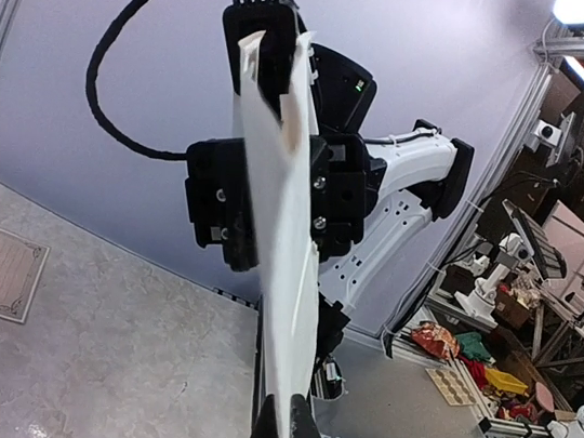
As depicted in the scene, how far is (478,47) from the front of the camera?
0.62m

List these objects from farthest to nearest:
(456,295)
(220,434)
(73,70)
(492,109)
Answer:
(456,295) > (492,109) > (73,70) > (220,434)

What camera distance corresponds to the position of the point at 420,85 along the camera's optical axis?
648 mm

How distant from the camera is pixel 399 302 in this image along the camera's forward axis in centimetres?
80.0

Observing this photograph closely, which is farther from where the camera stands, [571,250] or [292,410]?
[571,250]

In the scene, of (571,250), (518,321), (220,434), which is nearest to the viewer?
(220,434)

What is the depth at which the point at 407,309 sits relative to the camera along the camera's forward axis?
78.7 centimetres

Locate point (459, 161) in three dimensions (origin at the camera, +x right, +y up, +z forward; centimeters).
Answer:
(22.7, 7.7, 48.3)

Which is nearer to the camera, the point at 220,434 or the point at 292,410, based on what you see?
the point at 292,410

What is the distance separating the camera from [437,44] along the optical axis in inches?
24.50

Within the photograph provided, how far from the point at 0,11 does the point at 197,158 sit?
2.364ft

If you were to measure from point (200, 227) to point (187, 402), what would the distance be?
31.7cm

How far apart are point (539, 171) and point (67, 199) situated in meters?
0.98

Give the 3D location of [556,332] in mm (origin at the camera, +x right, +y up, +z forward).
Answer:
(2509, -1066, 2912)

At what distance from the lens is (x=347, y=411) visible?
1.811 feet

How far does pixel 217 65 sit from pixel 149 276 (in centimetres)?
38.5

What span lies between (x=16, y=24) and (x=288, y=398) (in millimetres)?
847

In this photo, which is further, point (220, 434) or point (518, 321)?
point (518, 321)

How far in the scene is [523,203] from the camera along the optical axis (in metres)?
0.69

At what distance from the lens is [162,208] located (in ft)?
2.32

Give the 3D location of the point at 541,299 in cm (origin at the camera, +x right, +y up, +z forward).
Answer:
(238.0, -75.7, 306.0)

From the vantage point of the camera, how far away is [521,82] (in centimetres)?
64.7

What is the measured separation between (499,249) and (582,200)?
173.52 inches
